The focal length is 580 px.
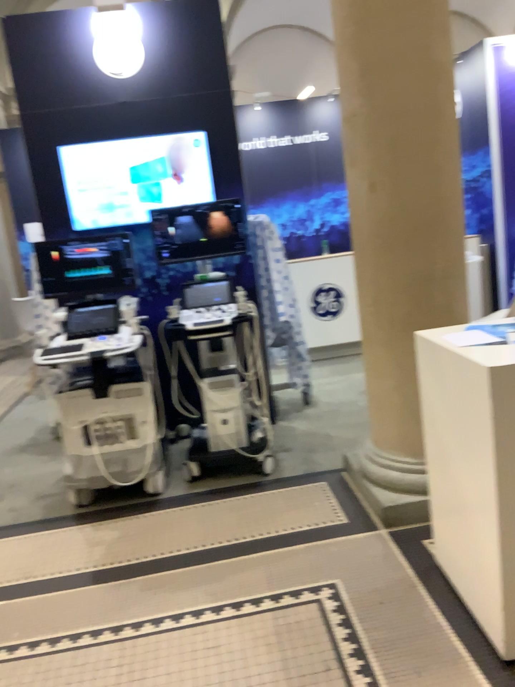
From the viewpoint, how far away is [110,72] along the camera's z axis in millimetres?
3816

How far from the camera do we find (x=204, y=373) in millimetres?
3590

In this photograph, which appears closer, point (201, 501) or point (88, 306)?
point (201, 501)

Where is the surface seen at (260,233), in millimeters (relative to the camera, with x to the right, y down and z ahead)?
(28, -748, 4203)

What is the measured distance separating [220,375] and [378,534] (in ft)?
4.67

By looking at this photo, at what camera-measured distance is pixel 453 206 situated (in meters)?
2.58

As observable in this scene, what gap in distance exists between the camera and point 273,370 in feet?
14.8

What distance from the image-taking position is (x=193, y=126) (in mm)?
3936

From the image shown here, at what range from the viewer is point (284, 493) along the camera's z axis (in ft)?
10.7

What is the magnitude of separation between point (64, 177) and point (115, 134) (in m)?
0.46

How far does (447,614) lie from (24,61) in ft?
12.8

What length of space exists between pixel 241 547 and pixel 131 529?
2.19 ft

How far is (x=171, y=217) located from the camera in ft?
11.5

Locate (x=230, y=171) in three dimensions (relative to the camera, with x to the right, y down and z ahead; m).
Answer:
(-0.18, -1.16, 4.07)

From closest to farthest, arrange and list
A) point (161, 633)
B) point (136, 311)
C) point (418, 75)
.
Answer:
point (161, 633) → point (418, 75) → point (136, 311)

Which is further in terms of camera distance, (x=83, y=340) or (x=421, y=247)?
(x=83, y=340)

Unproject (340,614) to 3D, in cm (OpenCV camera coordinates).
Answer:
(32, 105, 216)

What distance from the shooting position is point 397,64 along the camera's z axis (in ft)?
8.25

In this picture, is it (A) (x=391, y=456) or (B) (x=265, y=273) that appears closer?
(A) (x=391, y=456)

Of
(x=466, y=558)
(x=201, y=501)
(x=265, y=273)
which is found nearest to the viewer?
(x=466, y=558)

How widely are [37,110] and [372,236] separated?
8.18ft

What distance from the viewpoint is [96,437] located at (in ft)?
11.3

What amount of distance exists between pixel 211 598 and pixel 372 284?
1.56m
